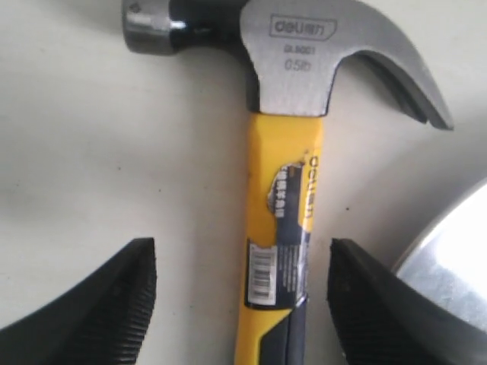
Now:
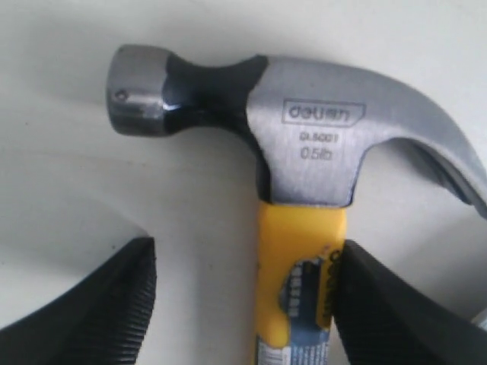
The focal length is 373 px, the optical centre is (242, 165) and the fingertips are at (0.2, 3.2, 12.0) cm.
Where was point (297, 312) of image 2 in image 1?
[283, 213]
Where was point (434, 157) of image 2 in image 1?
[392, 72]
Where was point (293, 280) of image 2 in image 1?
[279, 183]
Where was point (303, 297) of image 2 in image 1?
[288, 199]
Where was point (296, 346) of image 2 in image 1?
[282, 245]
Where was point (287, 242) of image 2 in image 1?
[273, 148]
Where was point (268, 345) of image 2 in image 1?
[257, 245]
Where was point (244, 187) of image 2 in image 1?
[235, 112]
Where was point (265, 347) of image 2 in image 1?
[256, 248]
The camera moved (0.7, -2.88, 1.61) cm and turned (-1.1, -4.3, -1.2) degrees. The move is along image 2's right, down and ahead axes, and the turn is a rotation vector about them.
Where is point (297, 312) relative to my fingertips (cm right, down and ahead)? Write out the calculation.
In image 1: (283, 213)
Lens distortion: small
With the camera's turn undone = (283, 213) rotated by (1.1, 4.3, 1.2) degrees = (311, 207)
Disparity in y = 207 − 312 = -105 px
Pixels from centre = 207 − 165 = 42 px
Depth = (focal length × move down − pixels from centre × move ahead) ÷ disparity = (373 × (-2.88) − 42 × 1.61) ÷ (-105) = (-1074.24 − 67.62) ÷ (-105) = -1141.86 ÷ (-105) = 10.9 cm
Right of the camera = (x − centre x) × depth ÷ focal length = (297 − 242) × 10.9 ÷ 373 = 1.6 cm
Down from the camera = (y − centre y) × depth ÷ focal length = (312 − 165) × 10.9 ÷ 373 = 4.3 cm
Offset = (right, down, depth) − fingertips = (1.6, 4.3, 10.9) − (0.2, 3.2, 12.0) = (1.4, 1.1, -1.1) cm
Is that point where the fingertips would close? yes
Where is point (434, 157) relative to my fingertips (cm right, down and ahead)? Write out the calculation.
In image 1: (392, 72)
Lens distortion: small
With the camera's turn undone = (392, 72) rotated by (1.1, 4.3, 1.2) degrees = (429, 65)
Disparity in y = 65 − 157 = -92 px
Pixels from centre = 65 − 165 = -100 px
Depth = (focal length × move down − pixels from centre × move ahead) ÷ disparity = (373 × (-2.88) − (-100) × 1.61) ÷ (-92) = (-1074.24 − (-161)) ÷ (-92) = -913.24 ÷ (-92) = 9.9 cm
Right of the camera = (x − centre x) × depth ÷ focal length = (434 − 242) × 9.9 ÷ 373 = 5.1 cm
Down from the camera = (y − centre y) × depth ÷ focal length = (157 − 165) × 9.9 ÷ 373 = -0.2 cm
Offset = (right, down, depth) − fingertips = (5.1, -0.2, 9.9) − (0.2, 3.2, 12.0) = (4.9, -3.4, -2.1) cm
Is that point where the fingertips would close? no
